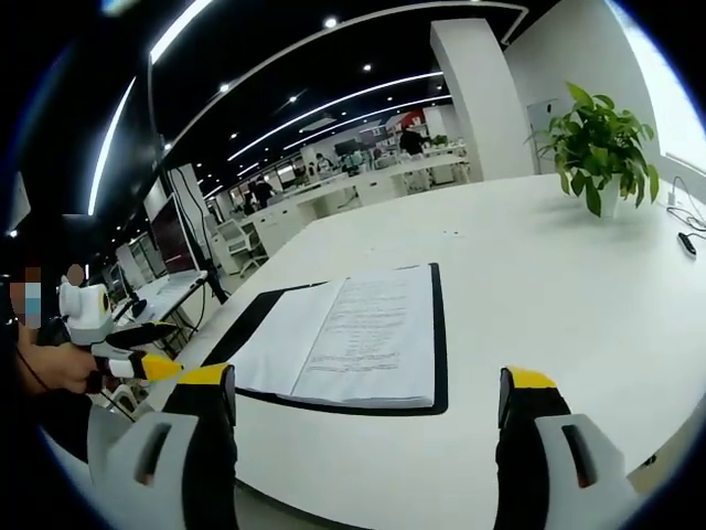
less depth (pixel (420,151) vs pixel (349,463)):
Pixel (349,463).
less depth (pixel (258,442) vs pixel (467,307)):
Pixel (258,442).
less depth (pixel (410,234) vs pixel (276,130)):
Pixel (410,234).
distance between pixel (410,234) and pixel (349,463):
57.7 centimetres.
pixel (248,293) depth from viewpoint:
66.8 centimetres.
